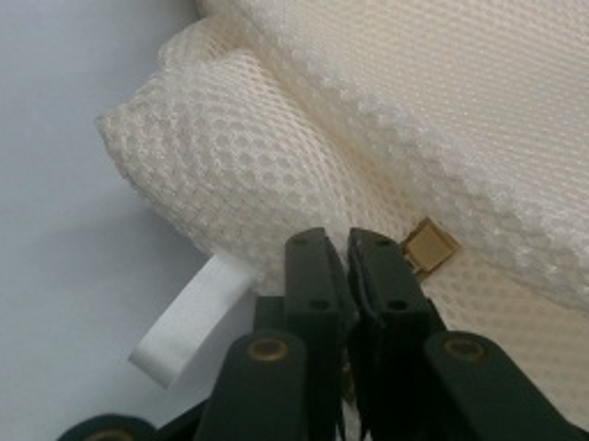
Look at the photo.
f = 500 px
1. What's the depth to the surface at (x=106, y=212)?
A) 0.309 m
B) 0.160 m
B)
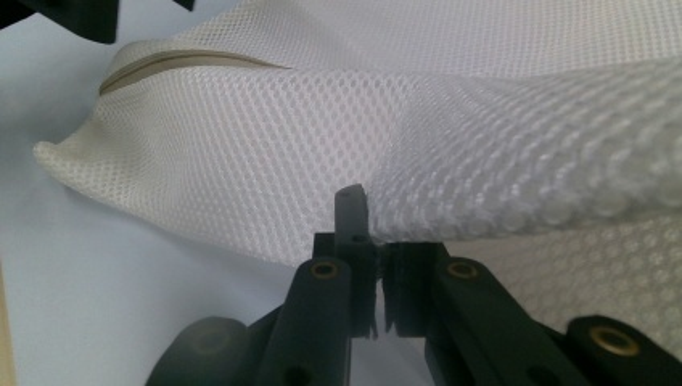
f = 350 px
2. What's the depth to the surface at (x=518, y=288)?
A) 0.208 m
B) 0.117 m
B)
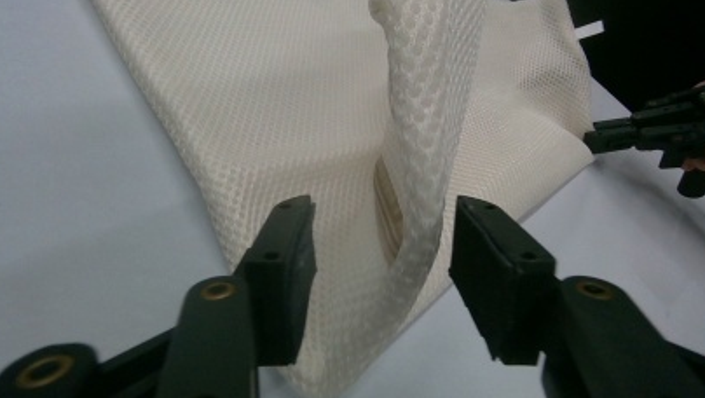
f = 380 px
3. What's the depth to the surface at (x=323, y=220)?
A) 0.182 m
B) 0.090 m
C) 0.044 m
A)
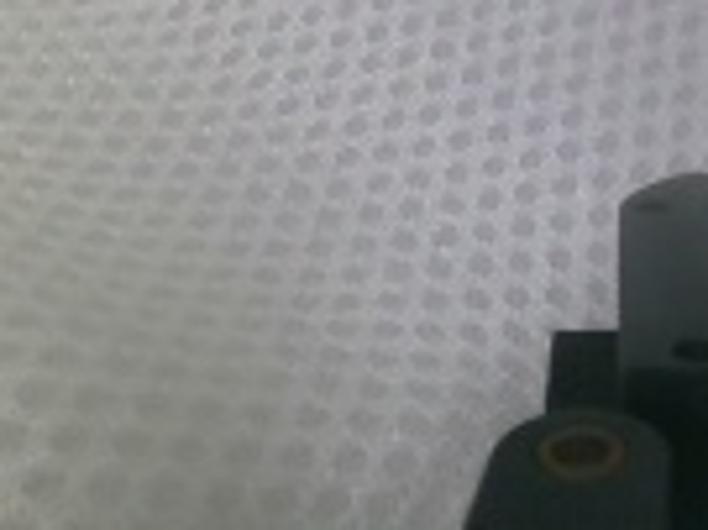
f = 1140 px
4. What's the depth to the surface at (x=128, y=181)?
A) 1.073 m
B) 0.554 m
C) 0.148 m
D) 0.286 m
C)
